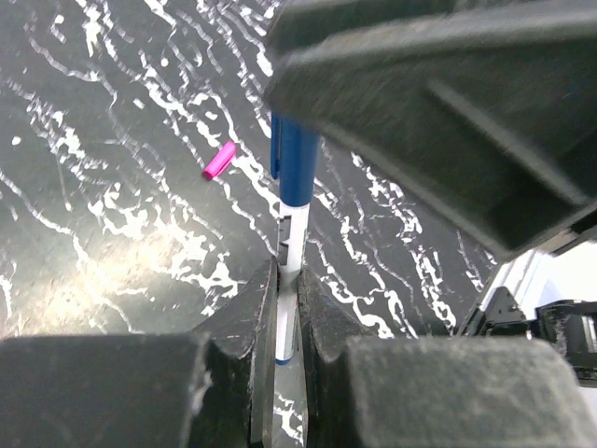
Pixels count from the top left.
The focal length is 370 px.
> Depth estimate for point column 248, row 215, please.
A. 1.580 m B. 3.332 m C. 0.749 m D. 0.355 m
D
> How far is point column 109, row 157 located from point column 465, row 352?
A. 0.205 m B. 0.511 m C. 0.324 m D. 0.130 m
C
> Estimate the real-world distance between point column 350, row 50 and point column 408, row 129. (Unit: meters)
0.022 m
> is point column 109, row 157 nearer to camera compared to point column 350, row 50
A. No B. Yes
A
